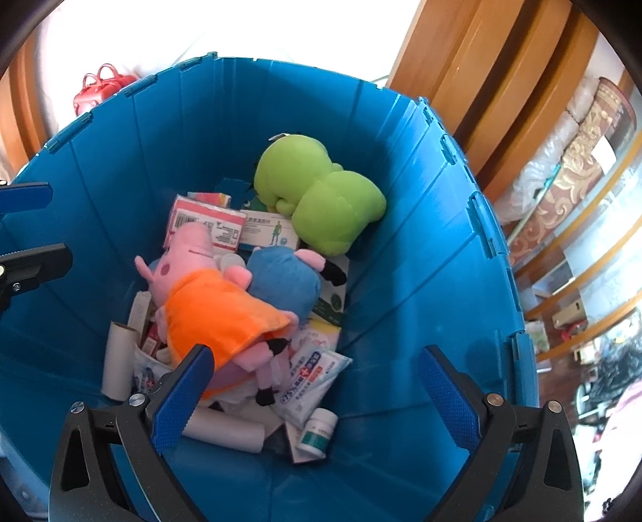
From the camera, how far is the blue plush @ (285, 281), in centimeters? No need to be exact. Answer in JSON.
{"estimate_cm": 28}
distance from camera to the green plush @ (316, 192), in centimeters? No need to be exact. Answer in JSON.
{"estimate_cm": 32}
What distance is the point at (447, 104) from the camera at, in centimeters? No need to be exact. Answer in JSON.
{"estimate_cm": 44}
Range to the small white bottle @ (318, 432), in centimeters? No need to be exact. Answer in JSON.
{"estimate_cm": 24}
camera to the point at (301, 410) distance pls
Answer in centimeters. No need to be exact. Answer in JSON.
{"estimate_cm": 27}
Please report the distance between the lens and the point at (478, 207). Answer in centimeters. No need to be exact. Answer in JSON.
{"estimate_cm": 15}
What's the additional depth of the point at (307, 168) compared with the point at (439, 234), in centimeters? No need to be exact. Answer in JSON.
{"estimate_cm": 13}
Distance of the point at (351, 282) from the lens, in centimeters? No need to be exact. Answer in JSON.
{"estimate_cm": 40}
